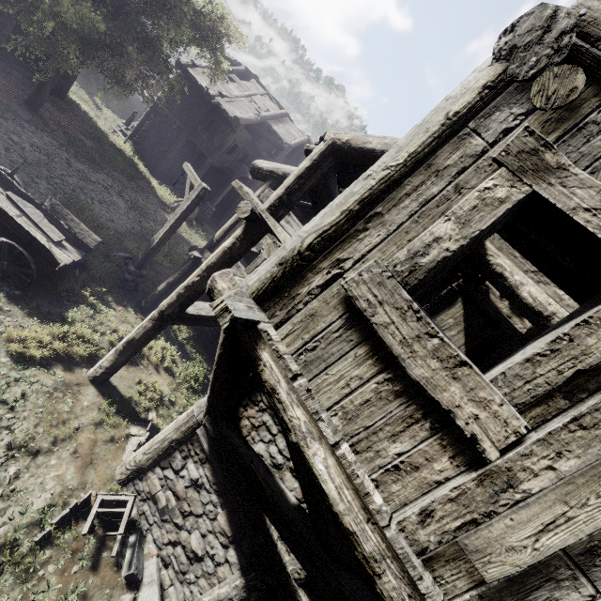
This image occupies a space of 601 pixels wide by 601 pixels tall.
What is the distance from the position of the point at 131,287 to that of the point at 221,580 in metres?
8.49

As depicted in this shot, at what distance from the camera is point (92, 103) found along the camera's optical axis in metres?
23.3

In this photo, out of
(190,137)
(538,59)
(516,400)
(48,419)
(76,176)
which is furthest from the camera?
(190,137)

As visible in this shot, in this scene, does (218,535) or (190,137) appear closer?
(218,535)

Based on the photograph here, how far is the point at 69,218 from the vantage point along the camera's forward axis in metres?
8.16

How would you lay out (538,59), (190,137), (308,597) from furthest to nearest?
1. (190,137)
2. (308,597)
3. (538,59)

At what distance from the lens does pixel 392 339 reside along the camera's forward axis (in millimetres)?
1938

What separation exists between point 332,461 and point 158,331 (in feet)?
17.5

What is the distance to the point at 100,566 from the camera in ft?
15.2

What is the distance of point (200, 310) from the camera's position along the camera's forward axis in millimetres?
6785

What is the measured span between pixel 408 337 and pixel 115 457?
664 cm

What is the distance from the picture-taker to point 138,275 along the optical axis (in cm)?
991

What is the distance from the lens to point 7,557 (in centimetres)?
393

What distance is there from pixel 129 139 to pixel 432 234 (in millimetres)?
24697

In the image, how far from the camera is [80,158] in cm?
1391

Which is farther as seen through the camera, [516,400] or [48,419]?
[48,419]

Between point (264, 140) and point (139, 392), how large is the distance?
20026 millimetres

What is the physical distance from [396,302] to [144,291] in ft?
35.2

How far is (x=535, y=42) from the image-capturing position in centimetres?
184

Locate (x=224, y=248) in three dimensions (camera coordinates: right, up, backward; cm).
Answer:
(-138, 95, -548)

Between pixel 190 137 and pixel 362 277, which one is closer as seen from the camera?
pixel 362 277

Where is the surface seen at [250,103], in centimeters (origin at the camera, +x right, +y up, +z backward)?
(-352, 1379, -2106)

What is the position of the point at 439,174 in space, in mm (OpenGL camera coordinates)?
(935, 853, -2029)
